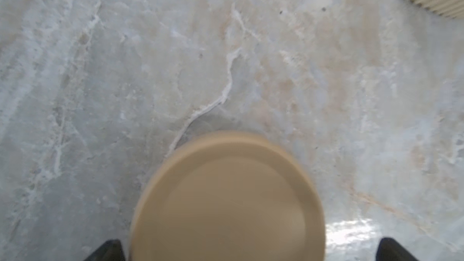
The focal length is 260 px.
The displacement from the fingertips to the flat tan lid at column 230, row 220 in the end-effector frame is 0.3 inches left, 0.5 inches up and 0.1 inches forward.
